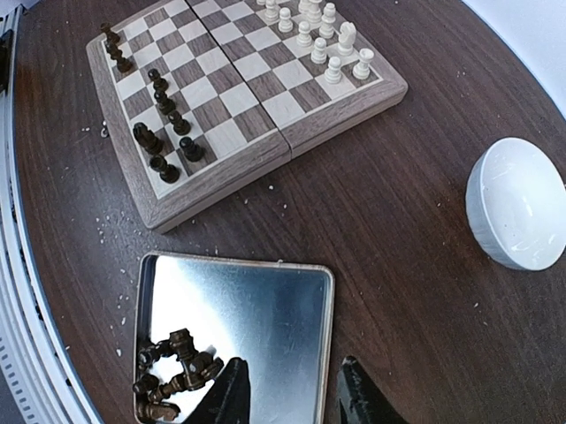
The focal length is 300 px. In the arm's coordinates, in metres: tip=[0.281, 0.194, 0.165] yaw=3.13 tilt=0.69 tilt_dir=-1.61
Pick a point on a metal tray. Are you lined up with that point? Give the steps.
Metal tray: at (263, 313)
Spot straight below the gripper: (288, 325)
Error right in the image ≈ -0.021 m
Error up in the image ≈ 0.010 m
Image right, in the arm's axes = (cos(yaw), sin(yaw)) = (cos(3.13), sin(3.13)) = (-1.000, 0.012)
Image up, in the arm's axes = (-sin(yaw), cos(yaw)) = (-0.012, -1.000)
Move = error right × image right + error up × image up = -0.021 × (-1.000, 0.012) + 0.010 × (-0.012, -1.000) = (0.021, -0.010) m
Target = tip + move = (0.281, 0.194) + (0.021, -0.010) = (0.302, 0.184) m
Distance to move = √(0.021² + (-0.010)²) = 0.023 m
Lined up (within 0.02 m)? 0.023 ≥ 0.02, so no
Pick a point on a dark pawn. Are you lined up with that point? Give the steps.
Dark pawn: at (170, 174)
Spot straight below the gripper: (288, 325)
Error right in the image ≈ -0.097 m
Error up in the image ≈ 0.123 m
Image right, in the arm's axes = (cos(yaw), sin(yaw)) = (cos(3.13), sin(3.13)) = (-1.000, 0.012)
Image up, in the arm's axes = (-sin(yaw), cos(yaw)) = (-0.012, -1.000)
Move = error right × image right + error up × image up = -0.097 × (-1.000, 0.012) + 0.123 × (-0.012, -1.000) = (0.096, -0.124) m
Target = tip + move = (0.281, 0.194) + (0.096, -0.124) = (0.377, 0.070) m
Distance to move = √(0.096² + (-0.124)²) = 0.157 m
Lined up (within 0.02 m)? 0.157 ≥ 0.02, so no
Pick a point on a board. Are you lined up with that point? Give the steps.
Board: at (258, 103)
Spot straight below the gripper: (288, 325)
Error right in the image ≈ -0.024 m
Error up in the image ≈ 0.193 m
Image right, in the arm's axes = (cos(yaw), sin(yaw)) = (cos(3.13), sin(3.13)) = (-1.000, 0.012)
Image up, in the arm's axes = (-sin(yaw), cos(yaw)) = (-0.012, -1.000)
Move = error right × image right + error up × image up = -0.024 × (-1.000, 0.012) + 0.193 × (-0.012, -1.000) = (0.022, -0.193) m
Target = tip + move = (0.281, 0.194) + (0.022, -0.193) = (0.303, 0.001) m
Distance to move = √(0.022² + (-0.193)²) = 0.194 m
Lined up (within 0.02 m)? 0.194 ≥ 0.02, so no
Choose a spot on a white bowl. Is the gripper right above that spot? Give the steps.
White bowl: at (516, 193)
Spot straight below the gripper: (288, 325)
Error right in the image ≈ 0.232 m
Error up in the image ≈ 0.106 m
Image right, in the arm's axes = (cos(yaw), sin(yaw)) = (cos(3.13), sin(3.13)) = (-1.000, 0.012)
Image up, in the arm's axes = (-sin(yaw), cos(yaw)) = (-0.012, -1.000)
Move = error right × image right + error up × image up = 0.232 × (-1.000, 0.012) + 0.106 × (-0.012, -1.000) = (-0.233, -0.103) m
Target = tip + move = (0.281, 0.194) + (-0.233, -0.103) = (0.048, 0.091) m
Distance to move = √((-0.233)² + (-0.103)²) = 0.255 m
Lined up (within 0.02 m)? 0.255 ≥ 0.02, so no
